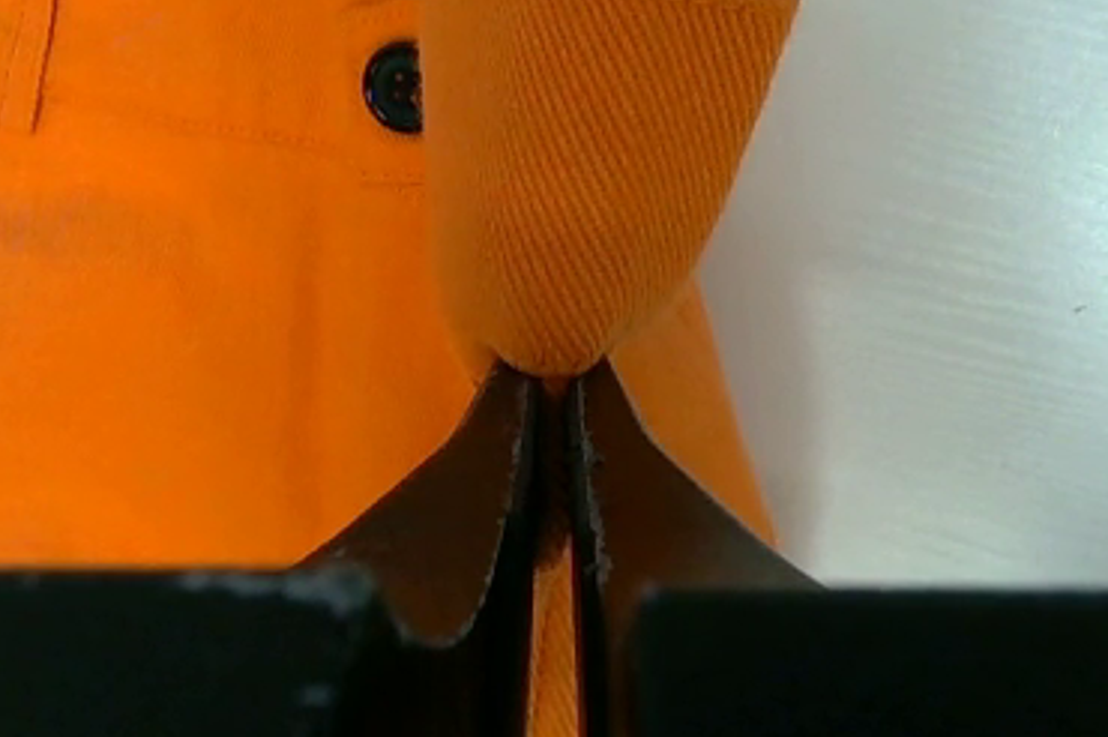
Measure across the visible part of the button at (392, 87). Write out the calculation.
Actual size ≈ 1.9 cm
Edge pixels: (392, 43), (392, 130)
Size in the image = 130 - 43 = 87 px
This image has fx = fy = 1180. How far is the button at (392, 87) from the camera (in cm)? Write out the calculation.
Depth = focal length * actual size / size in the image = 1180 * 1.9 / 87 = 25.8 cm
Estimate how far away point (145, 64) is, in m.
0.284
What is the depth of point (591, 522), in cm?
8.9
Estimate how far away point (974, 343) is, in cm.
25.1
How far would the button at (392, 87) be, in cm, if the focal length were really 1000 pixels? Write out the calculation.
Depth = focal length * actual size / size in the image = 1000 * 1.9 / 87 = 21.8 cm
